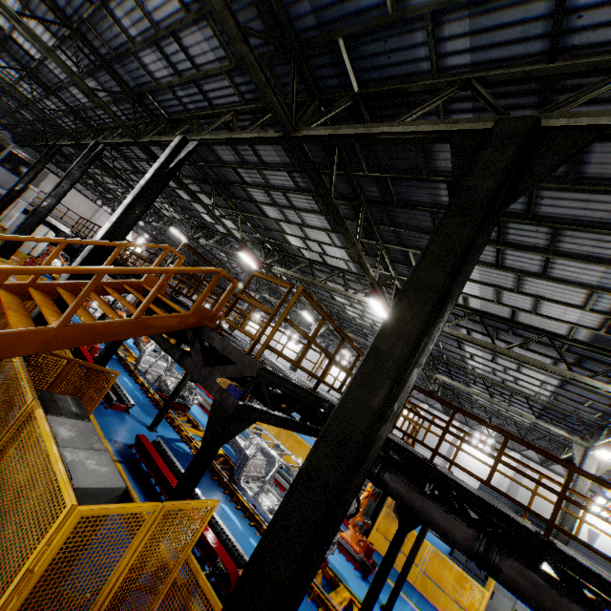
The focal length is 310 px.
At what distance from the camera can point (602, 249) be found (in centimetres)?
564

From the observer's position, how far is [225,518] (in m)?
8.28

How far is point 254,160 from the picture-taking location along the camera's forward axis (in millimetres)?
9688

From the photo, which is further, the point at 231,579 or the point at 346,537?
the point at 346,537

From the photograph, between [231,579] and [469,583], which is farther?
[469,583]

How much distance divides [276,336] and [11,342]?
39.8m

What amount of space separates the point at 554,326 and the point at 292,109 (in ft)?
29.4

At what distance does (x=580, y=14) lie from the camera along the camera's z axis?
3.29 m

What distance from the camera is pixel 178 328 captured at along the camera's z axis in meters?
5.13

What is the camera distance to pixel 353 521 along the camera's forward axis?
408 inches

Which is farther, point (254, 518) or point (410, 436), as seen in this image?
point (254, 518)

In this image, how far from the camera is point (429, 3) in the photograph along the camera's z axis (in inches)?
151

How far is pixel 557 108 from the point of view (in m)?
3.42

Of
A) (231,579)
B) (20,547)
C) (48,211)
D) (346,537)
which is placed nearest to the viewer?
(20,547)

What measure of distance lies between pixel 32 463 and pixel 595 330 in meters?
11.3

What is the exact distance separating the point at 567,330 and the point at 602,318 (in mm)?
1294

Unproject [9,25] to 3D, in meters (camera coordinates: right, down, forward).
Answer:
(-10.43, -9.86, 10.75)

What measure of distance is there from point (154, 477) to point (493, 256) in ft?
33.7

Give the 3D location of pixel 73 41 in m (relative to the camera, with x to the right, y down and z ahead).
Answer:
(-6.57, -7.49, 8.66)

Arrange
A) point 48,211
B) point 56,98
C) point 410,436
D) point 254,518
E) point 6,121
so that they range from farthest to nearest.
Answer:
1. point 6,121
2. point 56,98
3. point 48,211
4. point 254,518
5. point 410,436

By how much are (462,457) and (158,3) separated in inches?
1314

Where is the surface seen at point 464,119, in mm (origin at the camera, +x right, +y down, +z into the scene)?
(2032, -2374, 3906)

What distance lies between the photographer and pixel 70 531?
286 cm
